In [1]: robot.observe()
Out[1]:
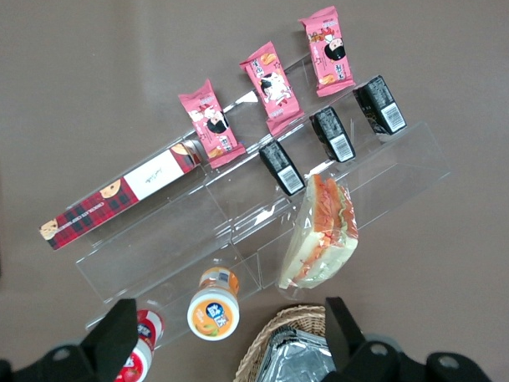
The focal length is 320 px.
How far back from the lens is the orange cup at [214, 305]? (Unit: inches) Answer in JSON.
{"result_in": 13.4}
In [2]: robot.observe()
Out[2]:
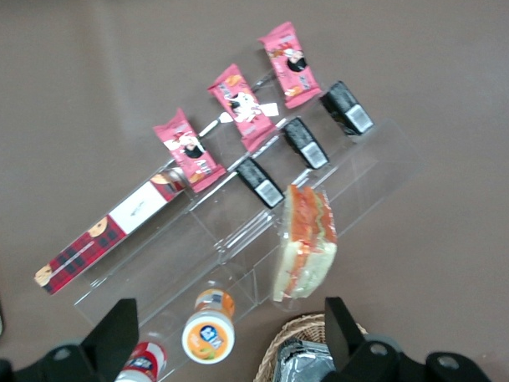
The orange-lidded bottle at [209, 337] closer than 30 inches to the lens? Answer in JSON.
{"result": true}
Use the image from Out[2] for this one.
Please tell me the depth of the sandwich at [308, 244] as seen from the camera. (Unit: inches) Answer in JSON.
{"result_in": 12.5}
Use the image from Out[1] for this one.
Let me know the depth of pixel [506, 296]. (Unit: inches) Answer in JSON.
{"result_in": 23.1}
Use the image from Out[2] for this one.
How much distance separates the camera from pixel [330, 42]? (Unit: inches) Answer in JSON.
{"result_in": 21.4}
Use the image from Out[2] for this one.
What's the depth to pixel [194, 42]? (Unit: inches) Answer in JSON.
{"result_in": 21.3}
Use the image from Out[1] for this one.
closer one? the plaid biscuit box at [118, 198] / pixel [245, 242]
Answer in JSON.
{"result": "plaid biscuit box at [118, 198]"}
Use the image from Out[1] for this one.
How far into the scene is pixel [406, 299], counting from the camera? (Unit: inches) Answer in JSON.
{"result_in": 23.0}
